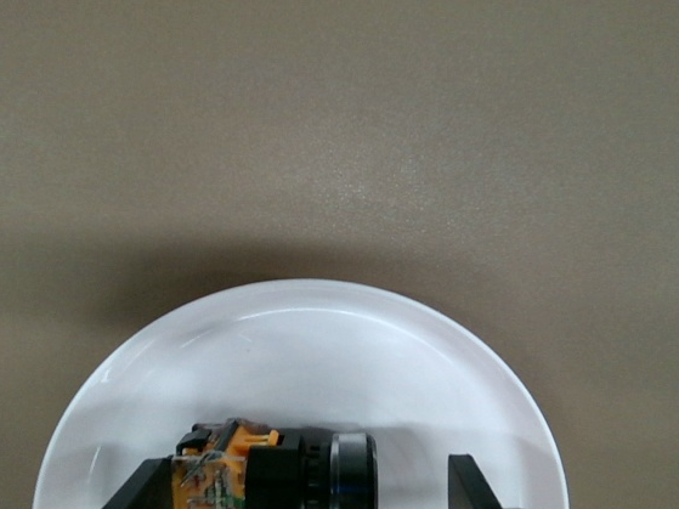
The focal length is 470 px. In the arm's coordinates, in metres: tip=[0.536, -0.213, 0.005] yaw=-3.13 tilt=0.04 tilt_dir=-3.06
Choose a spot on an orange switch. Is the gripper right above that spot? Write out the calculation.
Orange switch: at (271, 490)
Where the gripper would land: (309, 464)
Error right in the image ~ -0.012 m
Error up in the image ~ -0.002 m
Image right, in the arm's axes = (cos(yaw), sin(yaw)) = (cos(-3.13), sin(-3.13)) = (-1.000, -0.012)
Image up, in the arm's axes = (-sin(yaw), cos(yaw)) = (0.012, -1.000)
Move = error right * image right + error up * image up = -0.012 * (-1.000, -0.012) + (-0.002) * (0.012, -1.000) = (0.012, 0.002) m
New position = tip + move = (0.536, -0.213) + (0.012, 0.002) = (0.548, -0.211) m
Length of the move = sqrt(0.012**2 + 0.002**2) = 0.012 m
Lined up (within 0.02 m)? 0.012 < 0.02, so yes
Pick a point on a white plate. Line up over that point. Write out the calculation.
White plate: at (301, 352)
Where the gripper would land: (309, 464)
Error right in the image ~ -0.002 m
Error up in the image ~ 0.038 m
Image right, in the arm's axes = (cos(yaw), sin(yaw)) = (cos(-3.13), sin(-3.13)) = (-1.000, -0.012)
Image up, in the arm's axes = (-sin(yaw), cos(yaw)) = (0.012, -1.000)
Move = error right * image right + error up * image up = -0.002 * (-1.000, -0.012) + 0.038 * (0.012, -1.000) = (0.002, -0.038) m
New position = tip + move = (0.536, -0.213) + (0.002, -0.038) = (0.538, -0.251) m
Length of the move = sqrt(0.002**2 + (-0.038)**2) = 0.038 m
Lined up before moving (within 0.02 m)? 0.038 >= 0.02, so no
